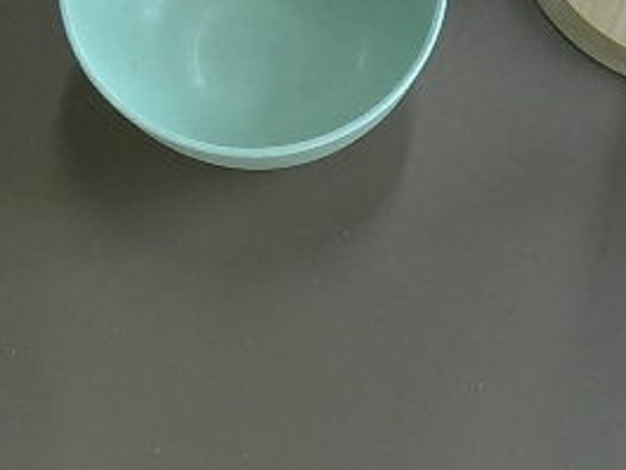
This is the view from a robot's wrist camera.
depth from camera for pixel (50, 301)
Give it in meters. about 0.417 meters
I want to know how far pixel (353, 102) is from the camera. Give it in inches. about 15.9 inches
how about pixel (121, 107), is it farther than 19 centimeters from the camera yes
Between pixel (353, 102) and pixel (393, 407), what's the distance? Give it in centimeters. about 11.2 centimeters
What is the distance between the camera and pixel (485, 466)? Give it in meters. about 0.390 meters
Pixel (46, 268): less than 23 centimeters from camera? no
